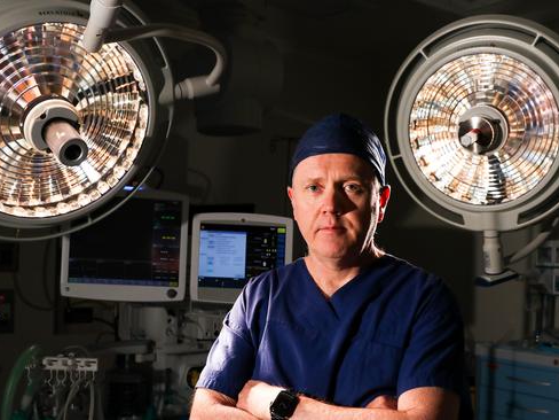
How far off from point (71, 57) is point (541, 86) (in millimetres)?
925

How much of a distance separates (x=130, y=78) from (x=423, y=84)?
0.66 metres

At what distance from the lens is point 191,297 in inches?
115

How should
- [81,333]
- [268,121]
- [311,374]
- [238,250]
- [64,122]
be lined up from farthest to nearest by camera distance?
1. [268,121]
2. [81,333]
3. [238,250]
4. [311,374]
5. [64,122]

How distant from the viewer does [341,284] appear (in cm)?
152

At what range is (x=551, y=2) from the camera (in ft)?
12.6

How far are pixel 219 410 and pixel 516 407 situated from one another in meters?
2.31

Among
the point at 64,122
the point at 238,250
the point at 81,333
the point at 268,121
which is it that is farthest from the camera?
the point at 268,121

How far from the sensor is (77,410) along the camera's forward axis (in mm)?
2497

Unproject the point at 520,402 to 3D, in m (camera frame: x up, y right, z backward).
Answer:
(-0.85, 1.07, -3.39)

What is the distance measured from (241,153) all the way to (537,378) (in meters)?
1.95

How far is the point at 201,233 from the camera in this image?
294 cm

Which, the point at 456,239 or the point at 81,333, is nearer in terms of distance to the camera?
the point at 81,333

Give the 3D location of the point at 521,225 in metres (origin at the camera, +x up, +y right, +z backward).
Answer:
(-0.03, 0.49, -1.56)

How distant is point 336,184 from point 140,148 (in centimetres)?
37

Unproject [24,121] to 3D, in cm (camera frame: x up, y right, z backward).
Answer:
(15, -42, -124)

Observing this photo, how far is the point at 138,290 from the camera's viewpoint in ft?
9.17

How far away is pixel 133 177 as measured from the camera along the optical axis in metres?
1.37

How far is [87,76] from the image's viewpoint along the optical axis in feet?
4.19

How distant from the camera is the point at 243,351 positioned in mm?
1550

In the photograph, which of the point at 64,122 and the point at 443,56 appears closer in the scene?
the point at 64,122

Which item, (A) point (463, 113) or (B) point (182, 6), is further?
(B) point (182, 6)

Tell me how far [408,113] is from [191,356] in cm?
146
